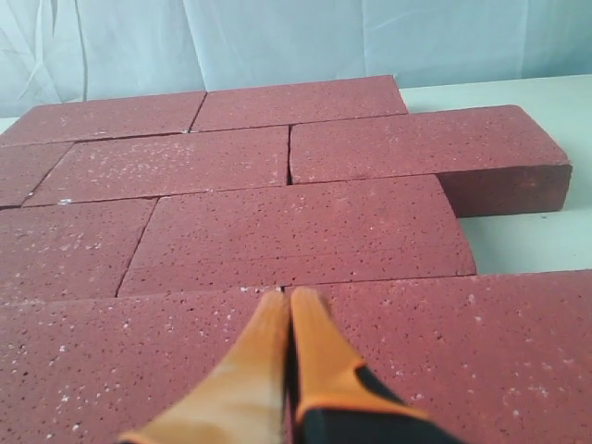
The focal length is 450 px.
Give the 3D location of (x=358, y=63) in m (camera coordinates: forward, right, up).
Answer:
(0.667, 0.093, 0.203)

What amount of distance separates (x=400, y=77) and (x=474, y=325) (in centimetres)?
49.0

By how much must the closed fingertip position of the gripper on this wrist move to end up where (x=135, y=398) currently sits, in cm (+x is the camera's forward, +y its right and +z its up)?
(11.8, -8.2, -7.0)

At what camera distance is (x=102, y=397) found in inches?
9.50

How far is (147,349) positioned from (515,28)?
0.616m

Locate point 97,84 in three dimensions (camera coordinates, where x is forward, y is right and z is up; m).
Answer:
(0.730, -0.313, 0.188)

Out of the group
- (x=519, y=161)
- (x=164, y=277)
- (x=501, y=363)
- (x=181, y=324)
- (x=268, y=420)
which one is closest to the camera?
(x=268, y=420)

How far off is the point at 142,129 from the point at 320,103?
20.1cm

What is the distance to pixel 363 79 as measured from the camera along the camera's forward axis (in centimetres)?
56.8

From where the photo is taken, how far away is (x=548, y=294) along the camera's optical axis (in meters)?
0.268

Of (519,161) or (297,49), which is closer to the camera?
(519,161)

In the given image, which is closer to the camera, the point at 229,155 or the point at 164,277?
the point at 164,277

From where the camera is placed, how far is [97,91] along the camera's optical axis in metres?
0.736

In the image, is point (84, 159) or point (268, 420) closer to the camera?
point (268, 420)

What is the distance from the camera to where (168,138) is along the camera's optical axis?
488 millimetres

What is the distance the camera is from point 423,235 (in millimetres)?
320

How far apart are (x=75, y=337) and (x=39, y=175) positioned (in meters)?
0.236

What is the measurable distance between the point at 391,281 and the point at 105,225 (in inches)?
9.12

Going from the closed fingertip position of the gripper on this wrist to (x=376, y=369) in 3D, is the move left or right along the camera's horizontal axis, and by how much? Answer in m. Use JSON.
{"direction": "right", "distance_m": 0.044}

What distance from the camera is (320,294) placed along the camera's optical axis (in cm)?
28.2

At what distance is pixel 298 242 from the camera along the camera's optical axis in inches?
12.88

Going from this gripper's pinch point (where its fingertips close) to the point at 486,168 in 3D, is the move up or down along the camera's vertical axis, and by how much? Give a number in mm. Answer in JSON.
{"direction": "up", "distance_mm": 60}

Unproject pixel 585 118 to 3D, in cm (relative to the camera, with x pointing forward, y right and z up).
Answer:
(53.3, 33.6, 9.7)

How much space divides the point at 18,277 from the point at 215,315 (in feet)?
0.523

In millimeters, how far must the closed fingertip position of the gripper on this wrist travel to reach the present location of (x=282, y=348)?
33

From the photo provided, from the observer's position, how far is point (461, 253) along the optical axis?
11.89 inches

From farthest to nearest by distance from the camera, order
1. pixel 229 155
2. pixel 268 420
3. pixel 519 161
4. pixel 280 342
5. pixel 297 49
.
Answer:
1. pixel 297 49
2. pixel 229 155
3. pixel 519 161
4. pixel 280 342
5. pixel 268 420
